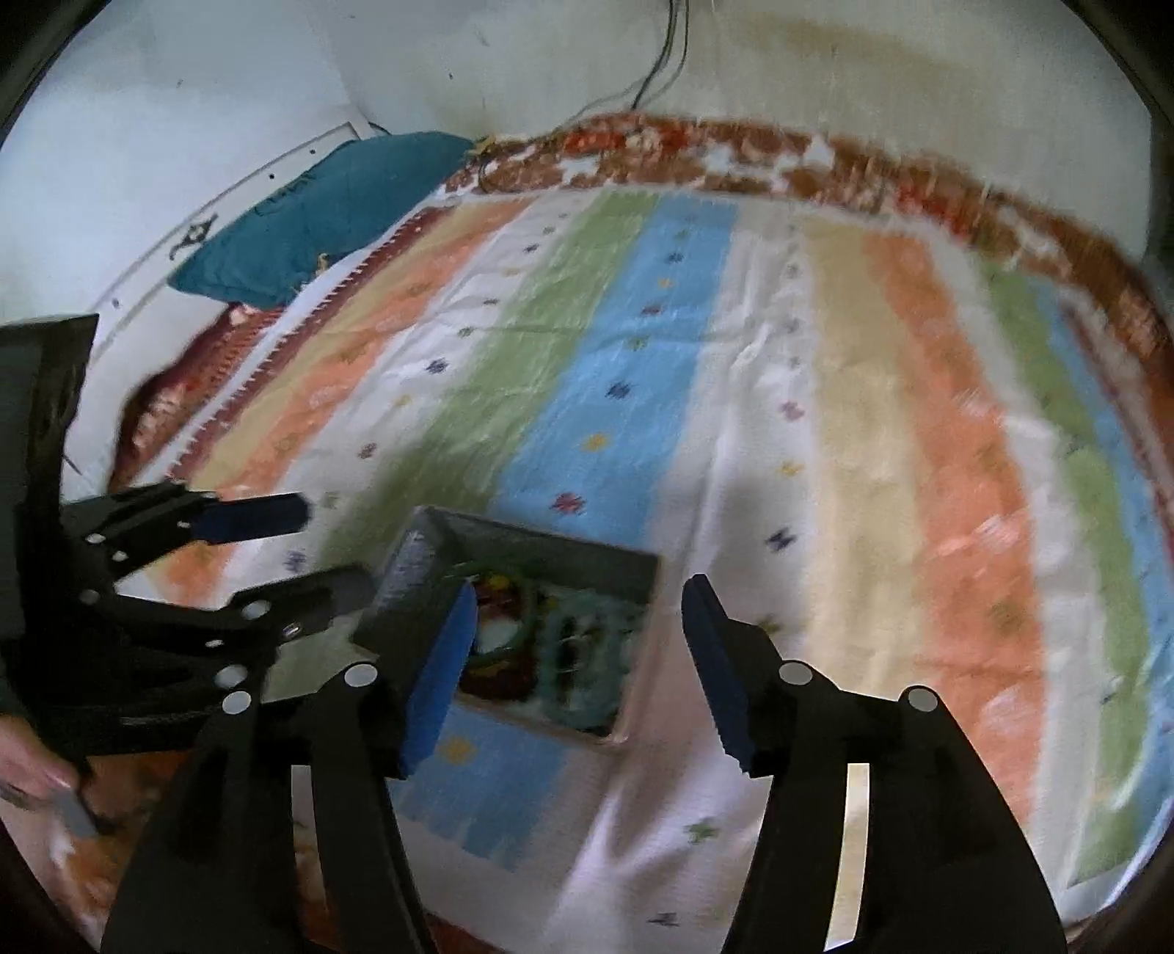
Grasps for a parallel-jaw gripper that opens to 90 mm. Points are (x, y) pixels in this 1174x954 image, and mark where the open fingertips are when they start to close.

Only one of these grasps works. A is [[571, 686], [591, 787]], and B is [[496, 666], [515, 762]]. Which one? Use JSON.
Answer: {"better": "A", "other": "misses"}

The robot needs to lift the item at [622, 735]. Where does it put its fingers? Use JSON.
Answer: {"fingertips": [[581, 707], [593, 773]]}

